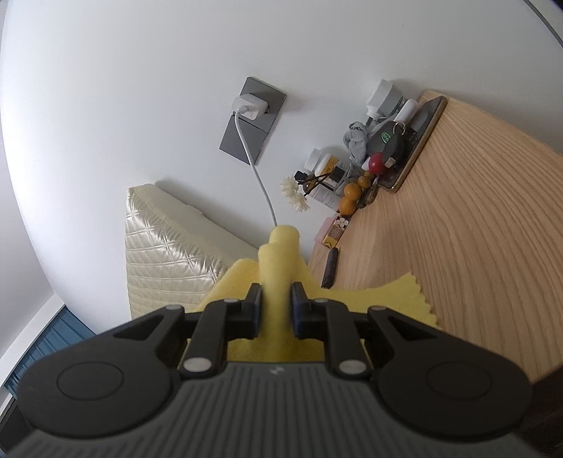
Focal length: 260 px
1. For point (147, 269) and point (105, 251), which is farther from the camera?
point (105, 251)
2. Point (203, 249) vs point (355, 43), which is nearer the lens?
point (355, 43)
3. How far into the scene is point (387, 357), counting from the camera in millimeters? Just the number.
63
